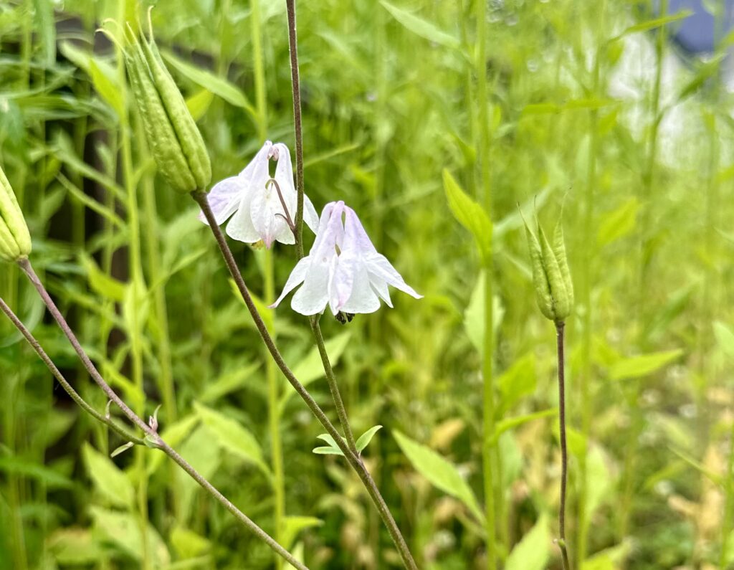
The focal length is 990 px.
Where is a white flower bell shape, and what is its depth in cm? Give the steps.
Pixel: (342, 269)
Opposite edges: (272, 305), (383, 256)
Size in pixels = sqrt((383 - 272)^2 + (305 - 256)^2) = 121 px
True size: about 2.6 cm
Distance = focal length * true size / size in pixels = 990 * 2.6 / 121 = 21.3 cm
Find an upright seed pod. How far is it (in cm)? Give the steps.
Pixel: (165, 117)
Opposite edges: (128, 26), (196, 188)
Size in pixels = sqrt((196 - 128)^2 + (188 - 26)^2) = 176 px
True size: about 3.3 cm
Distance = focal length * true size / size in pixels = 990 * 3.3 / 176 = 18.6 cm
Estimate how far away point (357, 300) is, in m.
0.205
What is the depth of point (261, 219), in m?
0.213
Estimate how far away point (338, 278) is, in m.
0.202
